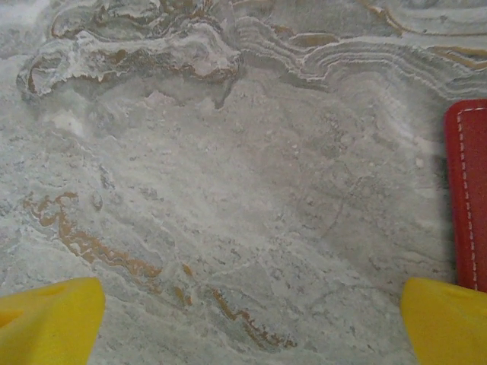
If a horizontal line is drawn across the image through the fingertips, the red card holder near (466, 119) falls above it.
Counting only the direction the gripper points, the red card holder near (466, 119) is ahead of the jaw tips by 2.4 centimeters.
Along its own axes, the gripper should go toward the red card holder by 6.7 centimeters to the right and 5.0 centimeters up.
